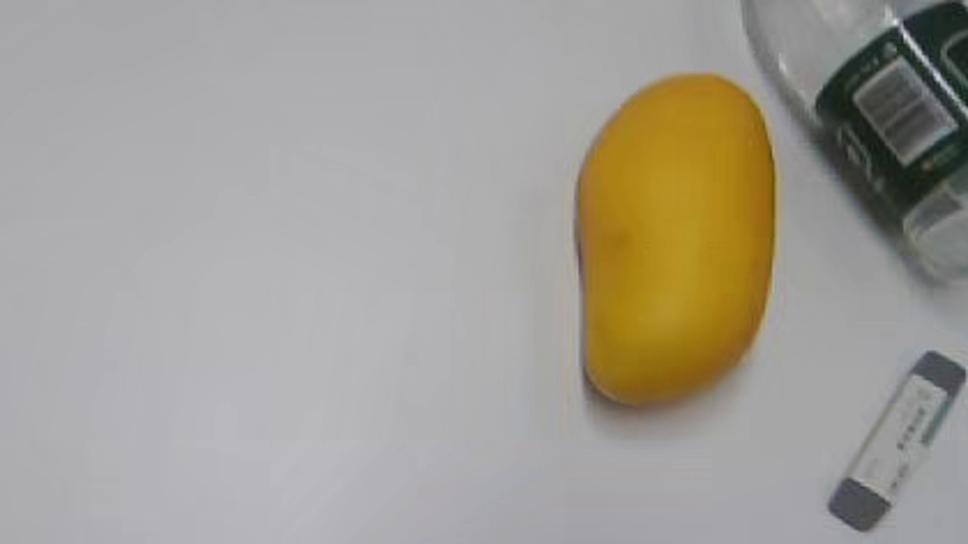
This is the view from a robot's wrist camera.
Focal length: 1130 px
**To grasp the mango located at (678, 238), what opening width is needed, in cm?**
6.3 cm

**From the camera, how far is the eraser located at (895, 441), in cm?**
37.3 cm

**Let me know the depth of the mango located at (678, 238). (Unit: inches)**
13.9 in

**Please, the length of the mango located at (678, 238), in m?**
0.109 m

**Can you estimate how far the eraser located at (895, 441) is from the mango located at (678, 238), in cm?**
10.1 cm

